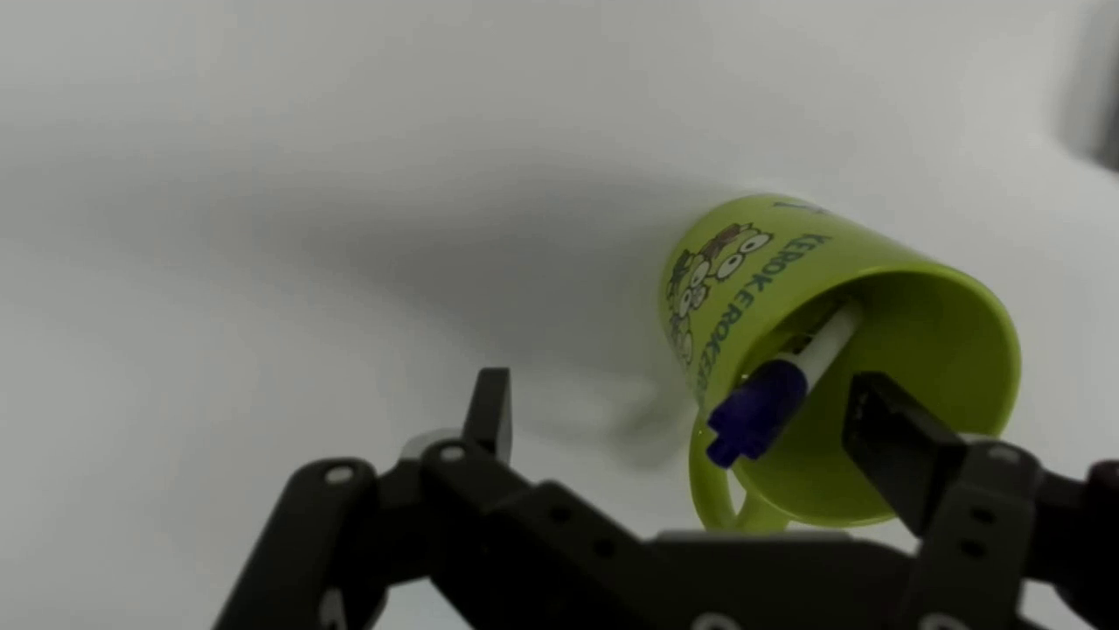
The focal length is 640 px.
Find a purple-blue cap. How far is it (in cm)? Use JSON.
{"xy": [747, 418], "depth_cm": 16.2}
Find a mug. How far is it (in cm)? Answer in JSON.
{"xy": [771, 259], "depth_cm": 19.1}
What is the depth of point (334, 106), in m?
0.23
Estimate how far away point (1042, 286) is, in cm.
27.5
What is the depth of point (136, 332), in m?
0.26
